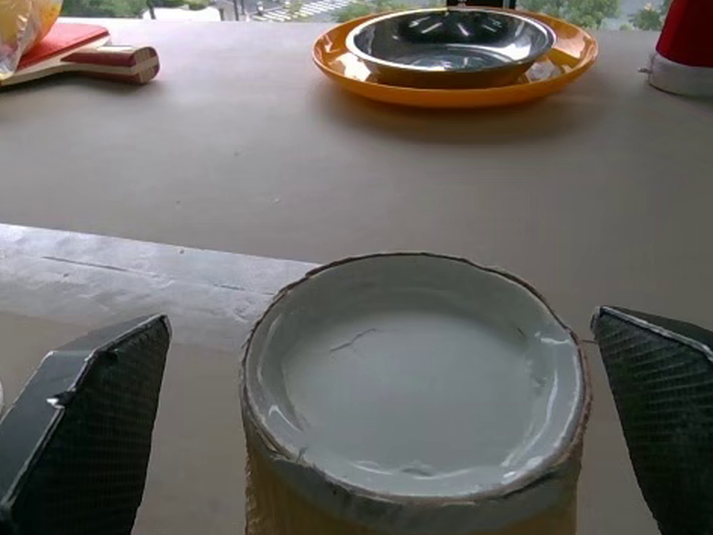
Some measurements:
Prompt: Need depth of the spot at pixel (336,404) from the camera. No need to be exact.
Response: approximately 0.08 m

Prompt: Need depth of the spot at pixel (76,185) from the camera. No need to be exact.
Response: approximately 0.31 m

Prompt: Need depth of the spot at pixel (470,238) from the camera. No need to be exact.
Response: approximately 0.26 m

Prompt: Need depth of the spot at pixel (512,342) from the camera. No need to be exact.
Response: approximately 0.09 m

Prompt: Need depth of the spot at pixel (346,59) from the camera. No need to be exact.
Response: approximately 0.43 m

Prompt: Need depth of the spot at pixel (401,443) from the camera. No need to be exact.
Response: approximately 0.08 m

